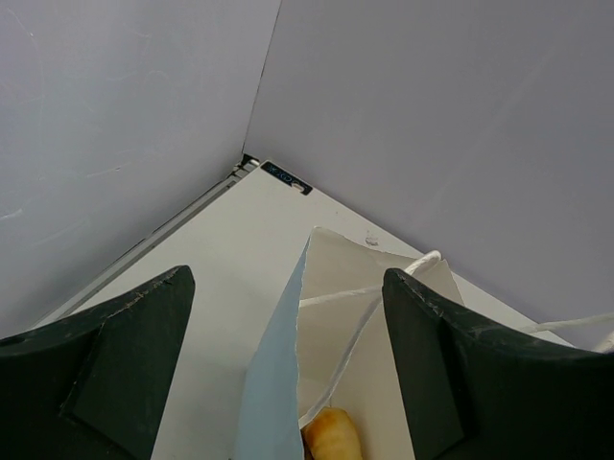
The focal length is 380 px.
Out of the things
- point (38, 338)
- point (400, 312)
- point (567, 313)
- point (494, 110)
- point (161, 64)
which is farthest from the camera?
point (567, 313)

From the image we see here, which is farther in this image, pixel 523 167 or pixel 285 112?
pixel 285 112

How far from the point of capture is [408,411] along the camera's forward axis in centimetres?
11.4

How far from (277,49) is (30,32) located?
0.424 meters

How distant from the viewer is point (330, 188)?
2.464 feet

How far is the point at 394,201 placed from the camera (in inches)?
27.86

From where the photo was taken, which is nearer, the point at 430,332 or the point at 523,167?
the point at 430,332

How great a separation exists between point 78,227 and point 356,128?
45.6cm

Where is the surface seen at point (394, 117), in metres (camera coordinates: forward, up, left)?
(0.618, 0.192, -0.156)

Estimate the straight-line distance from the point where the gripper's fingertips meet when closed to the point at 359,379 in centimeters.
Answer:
28.2

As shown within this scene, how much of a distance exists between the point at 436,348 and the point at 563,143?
0.591 meters

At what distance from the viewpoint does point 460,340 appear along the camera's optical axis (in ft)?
0.252

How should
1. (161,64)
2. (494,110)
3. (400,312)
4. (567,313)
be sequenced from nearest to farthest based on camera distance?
(400,312) < (161,64) < (494,110) < (567,313)

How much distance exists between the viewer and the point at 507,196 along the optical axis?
615 mm

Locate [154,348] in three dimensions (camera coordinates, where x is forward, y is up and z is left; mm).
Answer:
(111, -34, 43)

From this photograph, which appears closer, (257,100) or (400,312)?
(400,312)

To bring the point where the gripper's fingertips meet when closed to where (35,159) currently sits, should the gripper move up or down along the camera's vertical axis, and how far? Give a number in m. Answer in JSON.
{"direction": "up", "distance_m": 0.084}

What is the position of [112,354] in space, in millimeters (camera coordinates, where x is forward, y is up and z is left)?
(87, -28, 44)

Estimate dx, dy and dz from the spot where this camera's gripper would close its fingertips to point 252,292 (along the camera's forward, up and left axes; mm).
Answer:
(395, -68, 62)

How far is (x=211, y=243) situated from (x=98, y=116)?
254mm

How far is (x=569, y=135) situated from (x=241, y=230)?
50.6 centimetres

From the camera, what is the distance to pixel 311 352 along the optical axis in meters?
0.414

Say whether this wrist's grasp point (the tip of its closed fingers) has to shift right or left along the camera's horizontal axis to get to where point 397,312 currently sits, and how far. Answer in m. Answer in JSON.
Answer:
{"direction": "right", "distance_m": 0.038}

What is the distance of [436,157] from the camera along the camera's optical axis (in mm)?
628

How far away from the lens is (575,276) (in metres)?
0.643

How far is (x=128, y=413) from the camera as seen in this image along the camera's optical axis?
0.312ft

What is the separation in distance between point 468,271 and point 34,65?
0.720m
